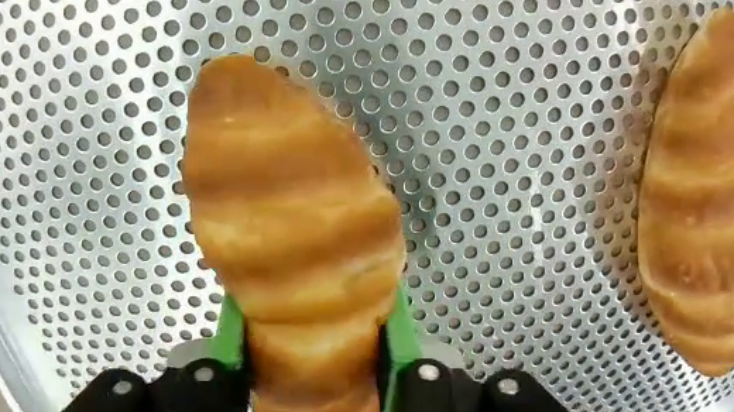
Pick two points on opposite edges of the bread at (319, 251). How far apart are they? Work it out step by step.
Actual size ≈ 4.5 cm
Endpoints: (225, 284), (400, 224)
Size in the image = √((400 - 225)² + (284 - 224)²) = 185 px
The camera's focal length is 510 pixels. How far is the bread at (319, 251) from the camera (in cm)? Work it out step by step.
Depth = focal length × actual size / size in the image = 510 × 4.5 / 185 = 12.4 cm
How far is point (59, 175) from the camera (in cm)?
16.0
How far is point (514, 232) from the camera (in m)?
0.161
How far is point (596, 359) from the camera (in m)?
0.179
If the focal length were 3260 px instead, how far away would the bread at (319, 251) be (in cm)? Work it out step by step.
Depth = focal length × actual size / size in the image = 3260 × 4.5 / 185 = 79.3 cm
